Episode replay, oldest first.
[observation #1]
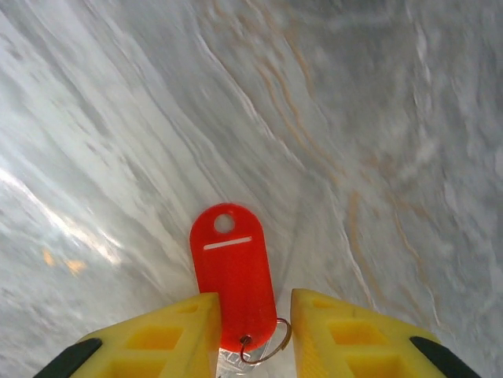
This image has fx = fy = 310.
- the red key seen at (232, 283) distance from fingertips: 10 mm.
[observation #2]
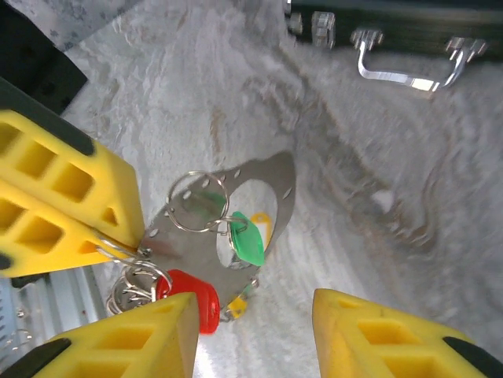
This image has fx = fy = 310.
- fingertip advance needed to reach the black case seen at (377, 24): 290 mm.
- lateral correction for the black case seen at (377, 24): Right.
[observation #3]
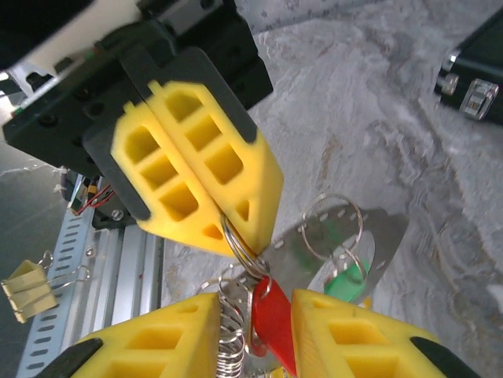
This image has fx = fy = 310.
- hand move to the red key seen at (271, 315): Right by 5 mm, down by 12 mm and forward by 7 mm.
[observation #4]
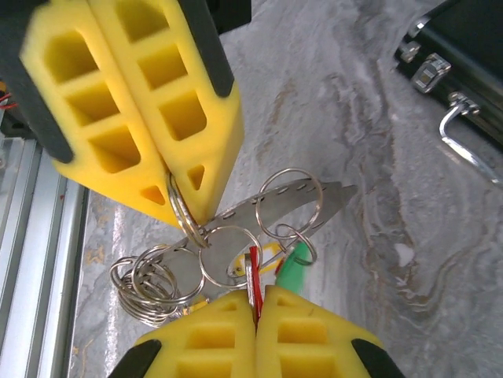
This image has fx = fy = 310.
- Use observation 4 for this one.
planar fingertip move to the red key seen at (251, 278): Left by 1 mm and up by 12 mm.
